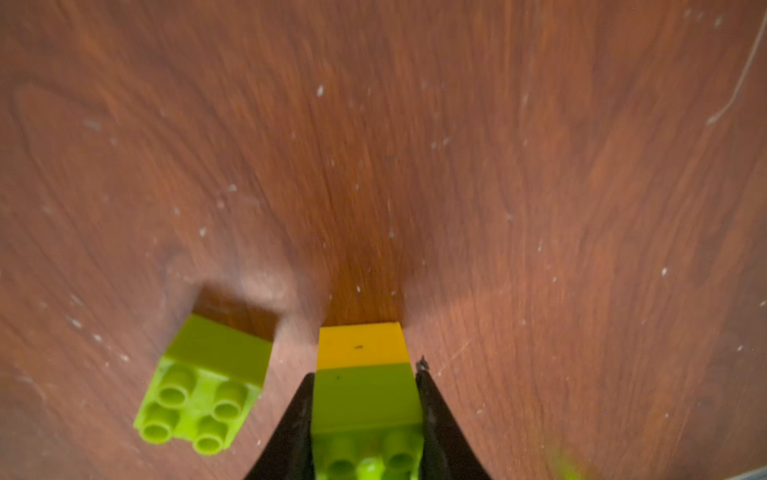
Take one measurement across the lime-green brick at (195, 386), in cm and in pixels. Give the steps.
Physical size ~ 3.0 cm
Edge pixels: (155, 370), (250, 408)
Size in the image = sqrt((250 - 155)**2 + (408 - 370)**2) = 102 px
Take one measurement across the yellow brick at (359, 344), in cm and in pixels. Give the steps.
Physical size ~ 3.0 cm
Edge pixels: (319, 348), (404, 341)
Size in the image = sqrt((404 - 319)**2 + (348 - 341)**2) = 85 px
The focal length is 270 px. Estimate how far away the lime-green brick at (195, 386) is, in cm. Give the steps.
Depth = focal length * physical size / size in the image = 270 * 3.0 / 102 = 7.9 cm
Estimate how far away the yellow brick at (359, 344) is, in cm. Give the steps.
Depth = focal length * physical size / size in the image = 270 * 3.0 / 85 = 9.5 cm
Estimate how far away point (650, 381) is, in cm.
14.5
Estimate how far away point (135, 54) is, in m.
0.065
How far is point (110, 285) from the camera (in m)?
0.086
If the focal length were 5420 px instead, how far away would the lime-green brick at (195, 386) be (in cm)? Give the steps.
Depth = focal length * physical size / size in the image = 5420 * 3.0 / 102 = 159.4 cm
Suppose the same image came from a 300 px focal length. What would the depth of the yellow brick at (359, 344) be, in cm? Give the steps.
Depth = focal length * physical size / size in the image = 300 * 3.0 / 85 = 10.6 cm
